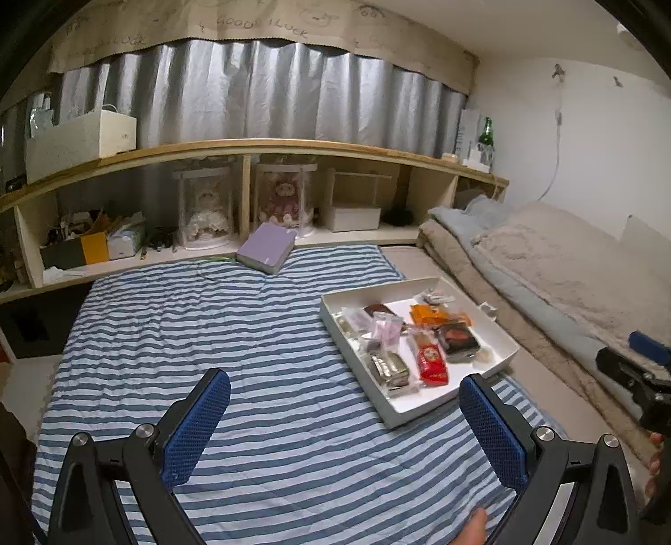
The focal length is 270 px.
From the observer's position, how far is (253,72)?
2.326ft

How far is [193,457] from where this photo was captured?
0.067m

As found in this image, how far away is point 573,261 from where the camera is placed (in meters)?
0.553

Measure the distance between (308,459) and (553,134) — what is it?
1.243 meters

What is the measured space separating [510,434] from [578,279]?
0.731m

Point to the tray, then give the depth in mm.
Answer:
(507, 342), 492 mm

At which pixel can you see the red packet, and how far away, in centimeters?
[431, 359], 44.9 centimeters

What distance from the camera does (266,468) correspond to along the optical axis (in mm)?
263

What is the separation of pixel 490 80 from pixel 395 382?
1325mm

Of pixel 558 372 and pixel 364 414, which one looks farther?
pixel 558 372

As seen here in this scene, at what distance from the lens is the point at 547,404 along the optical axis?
0.380 m

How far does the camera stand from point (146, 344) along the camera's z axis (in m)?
0.382

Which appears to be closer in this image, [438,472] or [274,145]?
[438,472]

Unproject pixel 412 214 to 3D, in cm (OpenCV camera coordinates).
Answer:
(31.2, -24.0, 110.0)

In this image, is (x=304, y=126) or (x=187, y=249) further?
(x=304, y=126)

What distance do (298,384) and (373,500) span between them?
20.2 cm

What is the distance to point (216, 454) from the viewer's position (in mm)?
262

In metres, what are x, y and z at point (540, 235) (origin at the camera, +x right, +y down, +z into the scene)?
(0.590, -0.119, 0.651)

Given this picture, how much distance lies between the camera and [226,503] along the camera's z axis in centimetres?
21.0
